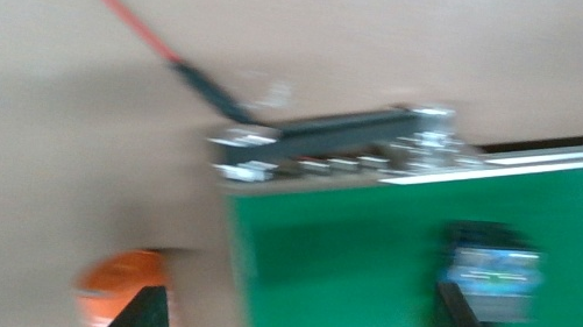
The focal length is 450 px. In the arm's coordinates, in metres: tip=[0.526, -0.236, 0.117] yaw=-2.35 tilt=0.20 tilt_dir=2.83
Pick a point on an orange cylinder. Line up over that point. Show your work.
Orange cylinder: pixel (109, 284)
Going straight down, the gripper lands at: (299, 218)
Gap right in the image ~ -0.110 m
Gap up in the image ~ -0.052 m
Image right, in the arm's axes = (cos(yaw), sin(yaw)) = (cos(-2.35), sin(-2.35)) = (-0.703, -0.711)
Image up, in the arm's axes = (-sin(yaw), cos(yaw)) = (0.711, -0.703)
Move = gap right * image right + gap up * image up = -0.110 * (-0.703, -0.711) + (-0.052) * (0.711, -0.703) = (0.040, 0.115) m
New position = tip + move = (0.526, -0.236) + (0.040, 0.115) = (0.566, -0.121) m
Distance to move = sqrt(0.040**2 + 0.115**2) = 0.122 m
Lined up to begin with (within 0.02 m)? 0.122 >= 0.02, so no
